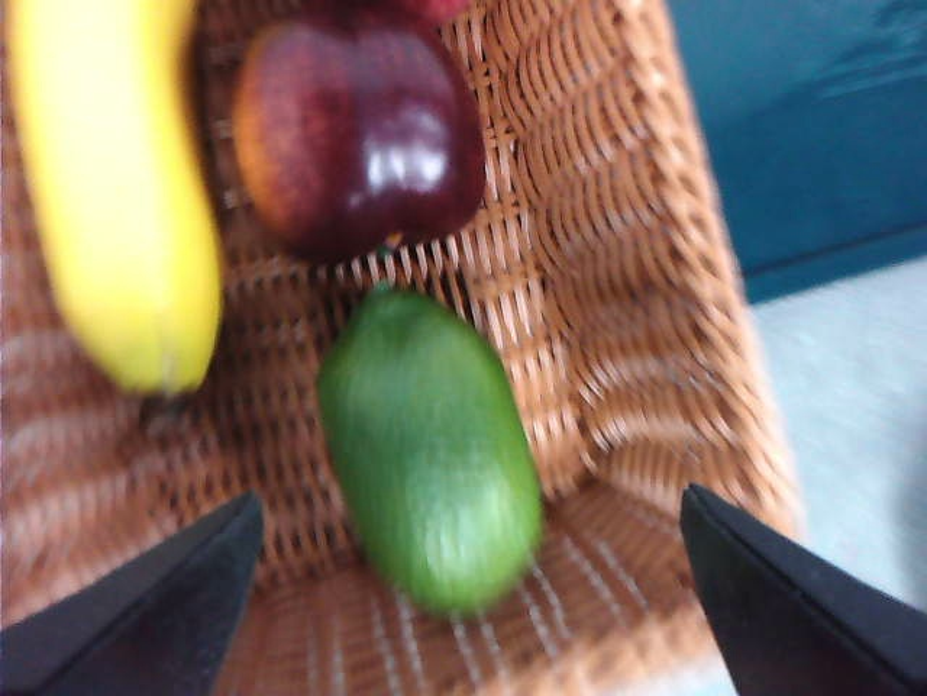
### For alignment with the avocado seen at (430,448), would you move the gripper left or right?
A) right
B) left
B)

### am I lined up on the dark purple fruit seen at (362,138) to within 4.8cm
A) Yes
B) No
B)

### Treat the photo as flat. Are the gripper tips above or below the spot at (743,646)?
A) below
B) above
B)

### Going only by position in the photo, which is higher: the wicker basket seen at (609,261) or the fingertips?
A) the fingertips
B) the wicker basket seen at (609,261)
B)

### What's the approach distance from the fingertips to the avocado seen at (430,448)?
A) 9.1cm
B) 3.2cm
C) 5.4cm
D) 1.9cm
B)

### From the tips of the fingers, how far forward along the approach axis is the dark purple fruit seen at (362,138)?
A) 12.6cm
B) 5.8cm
B)

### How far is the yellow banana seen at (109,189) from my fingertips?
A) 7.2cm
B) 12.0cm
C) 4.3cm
B)

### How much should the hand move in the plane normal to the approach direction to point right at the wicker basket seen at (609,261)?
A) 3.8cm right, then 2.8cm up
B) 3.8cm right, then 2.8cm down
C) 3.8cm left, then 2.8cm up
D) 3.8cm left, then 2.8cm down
A)

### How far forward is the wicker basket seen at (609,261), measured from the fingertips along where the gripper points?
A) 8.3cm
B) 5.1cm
A)

